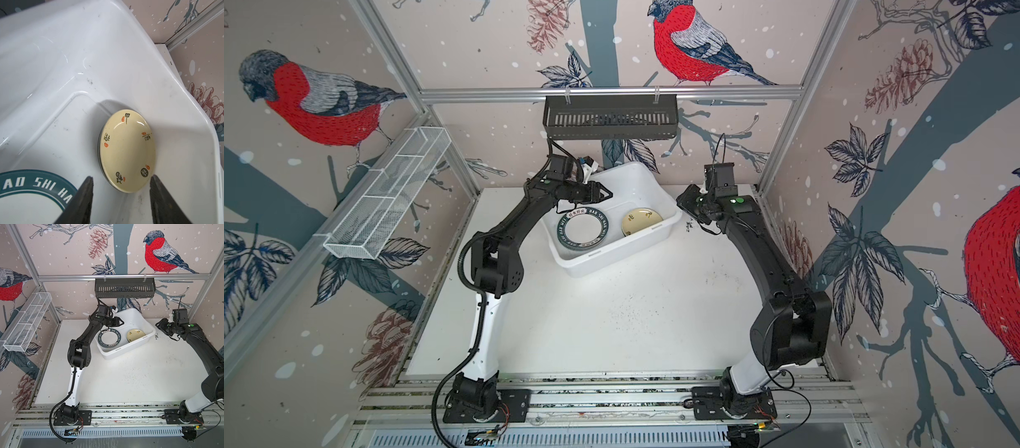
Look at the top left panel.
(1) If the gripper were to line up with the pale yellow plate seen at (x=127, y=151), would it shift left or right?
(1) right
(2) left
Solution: 1
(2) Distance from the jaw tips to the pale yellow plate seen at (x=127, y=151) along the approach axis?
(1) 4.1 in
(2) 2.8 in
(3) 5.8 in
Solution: 3
